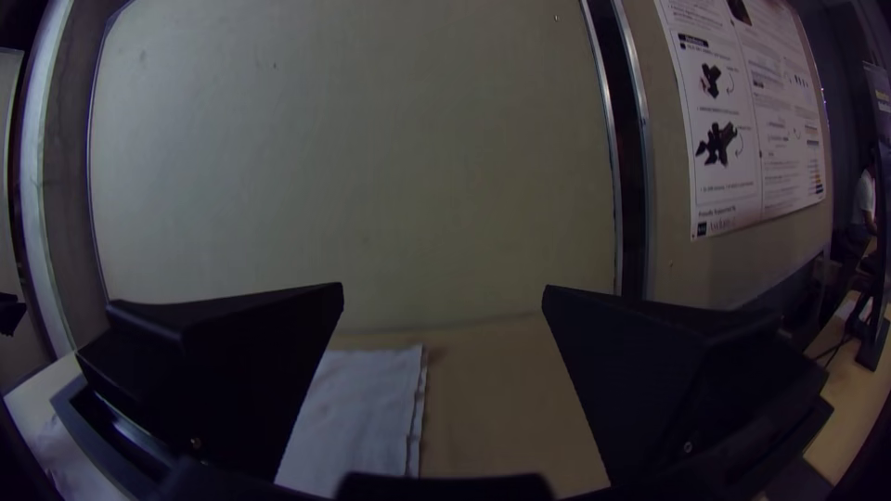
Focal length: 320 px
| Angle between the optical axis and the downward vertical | 77° |
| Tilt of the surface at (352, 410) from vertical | 90° |
